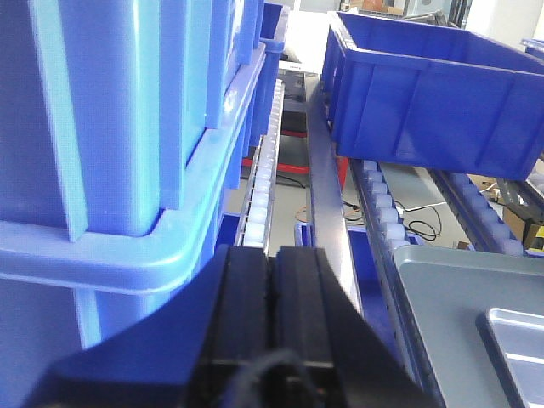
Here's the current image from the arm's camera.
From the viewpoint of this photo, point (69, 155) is 17 centimetres away.
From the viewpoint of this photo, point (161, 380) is 6 centimetres away.
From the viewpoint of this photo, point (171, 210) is 21 centimetres away.
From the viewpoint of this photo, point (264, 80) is 68 centimetres away.
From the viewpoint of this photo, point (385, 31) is 100 centimetres away.
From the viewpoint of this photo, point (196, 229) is 21 centimetres away.
